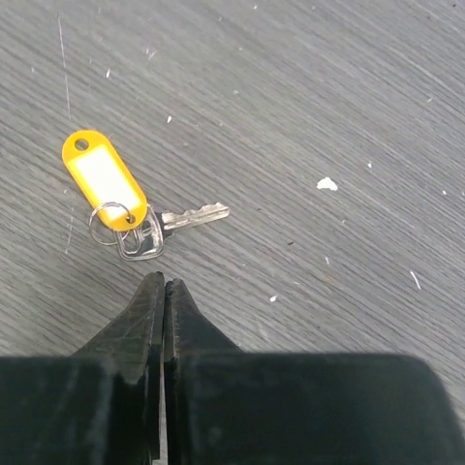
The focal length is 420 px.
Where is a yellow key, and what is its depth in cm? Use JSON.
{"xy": [94, 164], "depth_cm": 18.0}
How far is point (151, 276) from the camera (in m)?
0.152
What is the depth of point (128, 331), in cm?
9.5
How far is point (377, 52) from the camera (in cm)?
22.4
